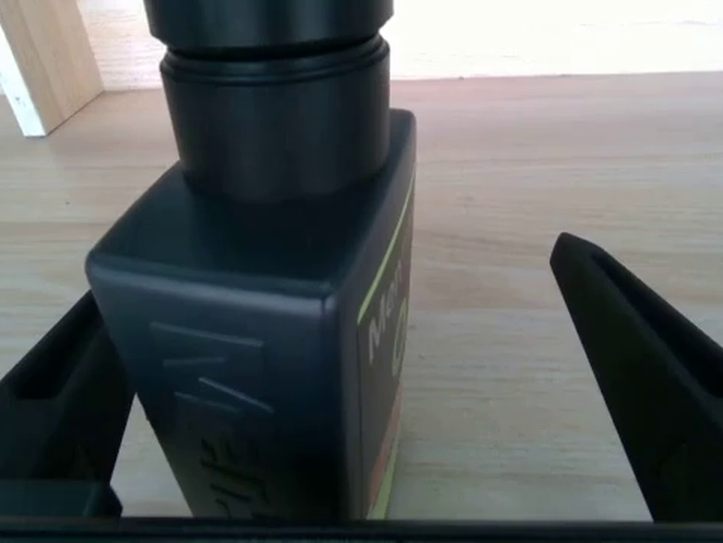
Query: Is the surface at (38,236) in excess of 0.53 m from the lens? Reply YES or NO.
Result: NO.
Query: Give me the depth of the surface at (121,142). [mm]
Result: ~339 mm.
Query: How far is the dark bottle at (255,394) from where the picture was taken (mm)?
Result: ~66 mm.
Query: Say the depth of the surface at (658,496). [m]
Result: ~0.087 m.
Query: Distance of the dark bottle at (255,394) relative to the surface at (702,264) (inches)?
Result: ~8.9 in.
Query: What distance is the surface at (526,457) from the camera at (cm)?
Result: ~15.1 cm.
